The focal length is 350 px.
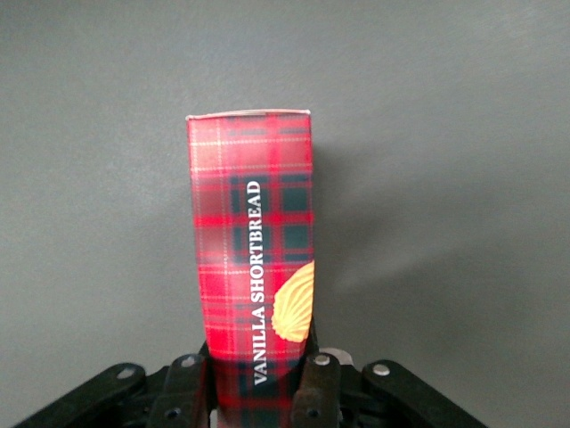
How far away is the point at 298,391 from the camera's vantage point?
0.092 metres

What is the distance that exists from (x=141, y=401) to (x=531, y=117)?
24.9cm

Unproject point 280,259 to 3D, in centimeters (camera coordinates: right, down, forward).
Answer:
(-0.2, 1.3, 11.5)

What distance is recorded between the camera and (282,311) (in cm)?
11.7

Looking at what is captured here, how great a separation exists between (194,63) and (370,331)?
204mm

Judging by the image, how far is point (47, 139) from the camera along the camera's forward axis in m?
0.221

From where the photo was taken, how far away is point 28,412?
24.1 cm

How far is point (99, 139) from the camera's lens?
220 millimetres

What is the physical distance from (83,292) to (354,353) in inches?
7.31

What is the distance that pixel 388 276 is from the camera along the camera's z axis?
22.3 centimetres

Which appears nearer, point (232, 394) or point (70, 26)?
point (232, 394)

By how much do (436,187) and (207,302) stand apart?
0.535 feet

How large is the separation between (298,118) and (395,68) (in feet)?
0.436

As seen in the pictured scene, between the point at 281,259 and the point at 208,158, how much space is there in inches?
1.60

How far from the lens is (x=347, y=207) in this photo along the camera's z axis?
219 mm

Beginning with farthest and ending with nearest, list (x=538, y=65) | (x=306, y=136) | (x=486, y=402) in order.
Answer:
(x=486, y=402) > (x=538, y=65) > (x=306, y=136)

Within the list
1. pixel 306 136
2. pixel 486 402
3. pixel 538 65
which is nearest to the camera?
pixel 306 136

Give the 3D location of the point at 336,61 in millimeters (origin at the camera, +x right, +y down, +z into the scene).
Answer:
(30, -96, 210)

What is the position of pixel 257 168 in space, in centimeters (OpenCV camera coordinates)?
(-1.0, -1.6, 11.1)

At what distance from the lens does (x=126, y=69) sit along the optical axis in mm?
215

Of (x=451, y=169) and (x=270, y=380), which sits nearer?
(x=270, y=380)

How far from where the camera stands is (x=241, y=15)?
0.209 metres

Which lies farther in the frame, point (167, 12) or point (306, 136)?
point (167, 12)
